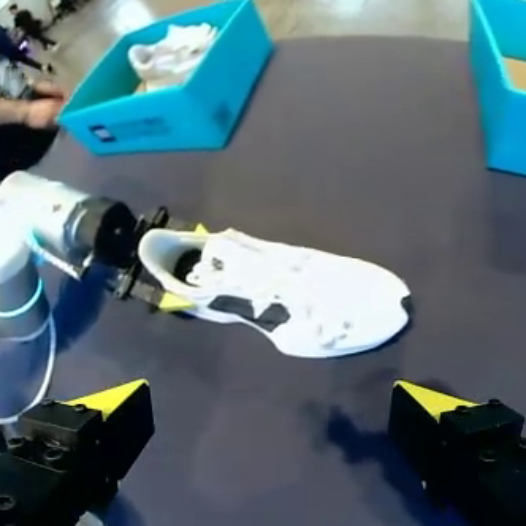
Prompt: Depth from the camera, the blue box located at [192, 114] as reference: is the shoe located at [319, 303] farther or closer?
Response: Closer.

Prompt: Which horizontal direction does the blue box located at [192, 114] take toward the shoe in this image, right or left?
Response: Right.

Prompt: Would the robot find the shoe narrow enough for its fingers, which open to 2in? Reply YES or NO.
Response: NO.

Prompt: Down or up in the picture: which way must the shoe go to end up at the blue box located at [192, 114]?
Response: Up.

